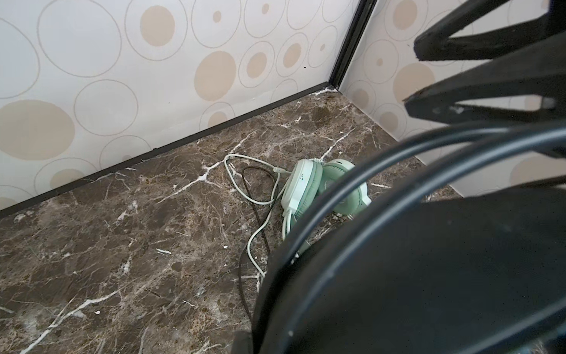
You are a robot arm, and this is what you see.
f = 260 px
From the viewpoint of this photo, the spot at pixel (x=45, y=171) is 16.5 in away.
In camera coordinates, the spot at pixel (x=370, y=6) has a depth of 28.1 in.
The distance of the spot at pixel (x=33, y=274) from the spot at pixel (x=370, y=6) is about 34.7 in.
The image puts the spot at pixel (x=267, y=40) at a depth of 23.4 in.
